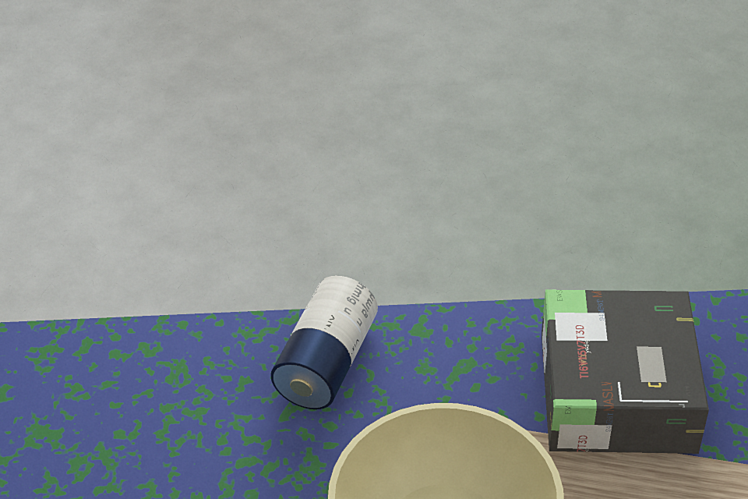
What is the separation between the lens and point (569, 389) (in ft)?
2.087

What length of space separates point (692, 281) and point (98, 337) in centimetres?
129.1

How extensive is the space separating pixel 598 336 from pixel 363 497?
0.448 feet

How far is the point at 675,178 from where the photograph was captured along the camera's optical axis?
201.9 cm

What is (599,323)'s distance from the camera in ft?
2.180

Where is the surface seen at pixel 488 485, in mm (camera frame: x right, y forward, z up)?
(52, 632, -107)

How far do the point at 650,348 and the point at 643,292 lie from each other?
3.6 cm

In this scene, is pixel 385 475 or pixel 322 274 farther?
pixel 322 274

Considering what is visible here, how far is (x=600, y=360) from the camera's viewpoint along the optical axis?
0.648m

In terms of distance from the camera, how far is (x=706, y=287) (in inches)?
73.30

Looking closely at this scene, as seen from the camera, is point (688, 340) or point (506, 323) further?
point (506, 323)

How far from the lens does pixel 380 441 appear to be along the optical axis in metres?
0.629

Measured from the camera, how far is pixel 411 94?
85.50 inches

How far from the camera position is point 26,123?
214.3 cm

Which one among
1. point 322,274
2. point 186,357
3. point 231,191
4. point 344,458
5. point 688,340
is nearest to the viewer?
point 344,458

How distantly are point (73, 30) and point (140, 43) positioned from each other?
0.404 ft

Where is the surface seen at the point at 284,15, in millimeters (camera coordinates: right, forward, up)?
(-151, 2333, 394)
